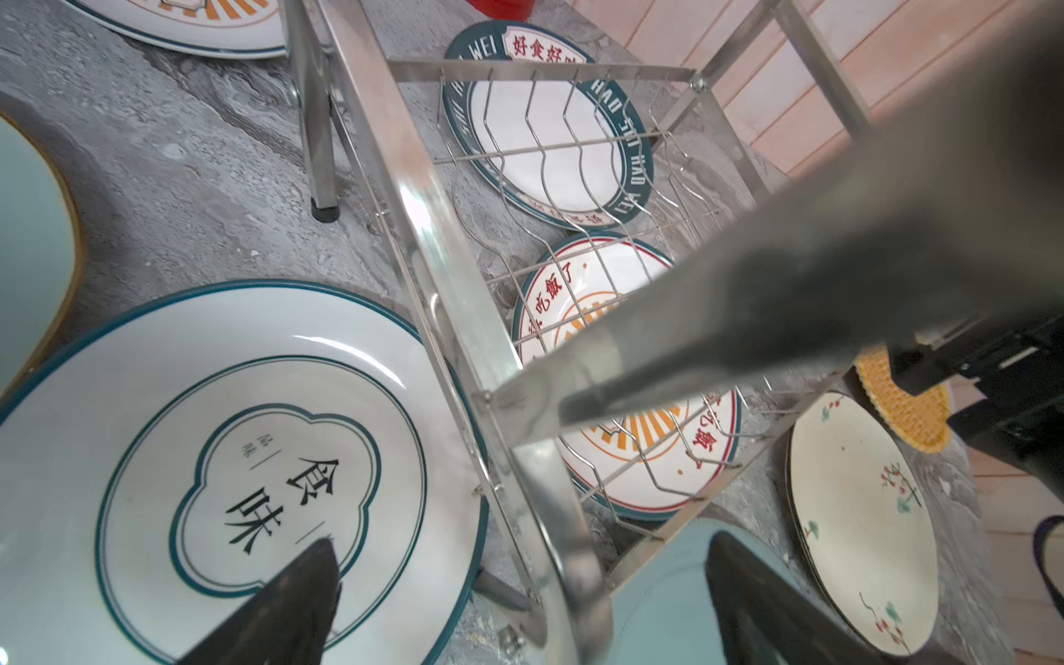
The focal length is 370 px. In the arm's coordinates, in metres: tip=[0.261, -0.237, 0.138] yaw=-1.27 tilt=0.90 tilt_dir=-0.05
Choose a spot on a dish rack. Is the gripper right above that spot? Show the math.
Dish rack: at (537, 403)
Going straight down, the gripper lands at: (423, 524)
Offset right in the image ≈ -0.005 m (measured parallel to the ground, though from here the point appears right of the landing spot)
Offset up in the image ≈ 0.032 m
Image right, in the arm's axes = (cos(yaw), sin(yaw)) = (cos(-1.27), sin(-1.27)) = (0.296, -0.955)
Image up, in the arm's axes = (-sin(yaw), cos(yaw)) = (0.955, 0.296)
Move = offset right × image right + offset up × image up = -0.005 × (0.296, -0.955) + 0.032 × (0.955, 0.296) = (0.029, 0.014) m
Goal = tip + move = (0.261, -0.237) + (0.029, 0.014) = (0.290, -0.223) m
Length of the move = √(0.029² + 0.014²) = 0.032 m
Lined up (within 0.02 m)? 0.032 ≥ 0.02, so no
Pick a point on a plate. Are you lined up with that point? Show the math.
Plate: at (241, 425)
Going straight down, the gripper lands at: (423, 524)
Offset right in the image ≈ -0.093 m
Offset up in the image ≈ 0.045 m
Image right, in the arm's axes = (cos(yaw), sin(yaw)) = (cos(-1.27), sin(-1.27)) = (0.296, -0.955)
Image up, in the arm's axes = (-sin(yaw), cos(yaw)) = (0.955, 0.296)
Move = offset right × image right + offset up × image up = -0.093 × (0.296, -0.955) + 0.045 × (0.955, 0.296) = (0.015, 0.102) m
Goal = tip + move = (0.261, -0.237) + (0.015, 0.102) = (0.276, -0.135) m
Length of the move = √(0.015² + 0.102²) = 0.103 m
Lined up (within 0.02 m)? 0.103 ≥ 0.02, so no
